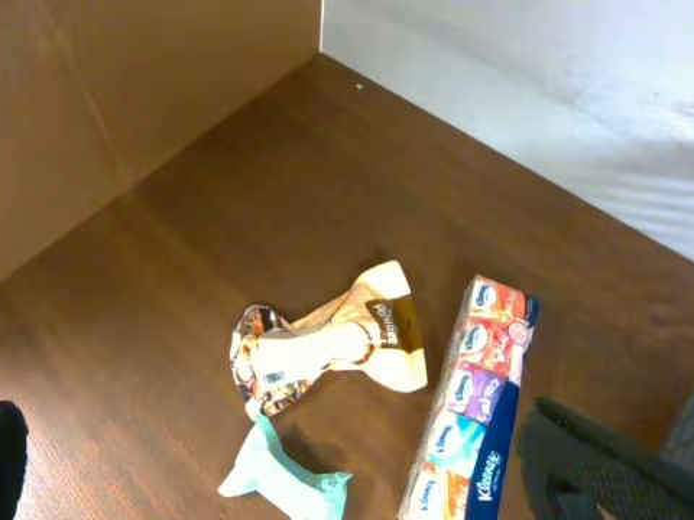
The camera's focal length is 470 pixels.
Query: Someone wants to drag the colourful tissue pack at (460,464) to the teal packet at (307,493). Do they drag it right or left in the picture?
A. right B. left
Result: B.
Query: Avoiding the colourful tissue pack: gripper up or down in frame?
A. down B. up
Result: B.
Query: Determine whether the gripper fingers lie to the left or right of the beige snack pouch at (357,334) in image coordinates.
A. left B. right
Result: A.
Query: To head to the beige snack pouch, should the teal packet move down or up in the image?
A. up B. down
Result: A.
